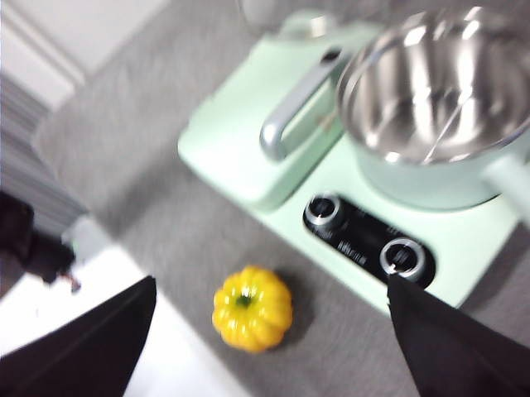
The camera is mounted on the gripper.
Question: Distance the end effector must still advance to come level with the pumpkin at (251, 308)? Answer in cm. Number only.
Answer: 19.2

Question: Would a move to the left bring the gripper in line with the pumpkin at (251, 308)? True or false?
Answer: true

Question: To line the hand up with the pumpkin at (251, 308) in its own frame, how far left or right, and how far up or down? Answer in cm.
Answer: left by 2.0, down by 15.7

